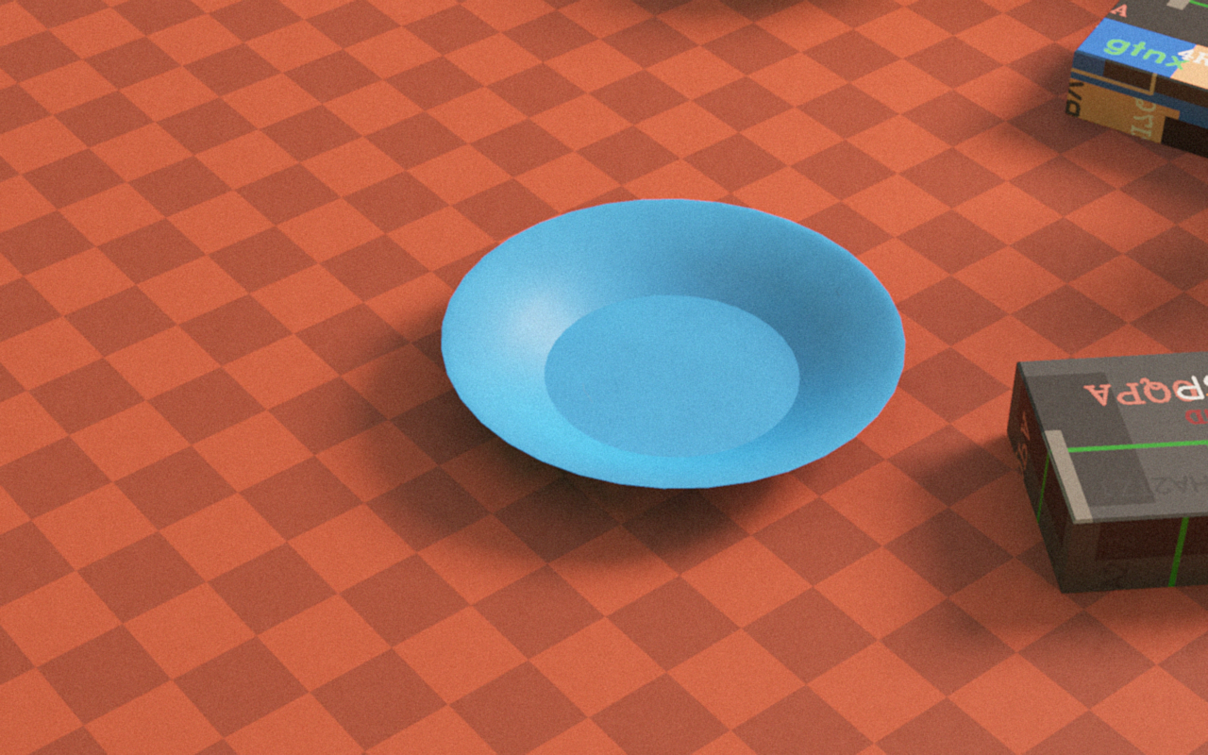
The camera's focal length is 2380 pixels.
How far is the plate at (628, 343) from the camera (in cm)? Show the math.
True size ~ 14.6 cm
Opposite edges: (442, 343), (904, 343)
Size in the image = 904 - 442 = 462 px
Distance = focal length * true size / size in the image = 2380 * 14.6 / 462 = 75.2 cm
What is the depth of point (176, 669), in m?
0.67
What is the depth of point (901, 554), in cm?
71.0
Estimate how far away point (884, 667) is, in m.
0.67
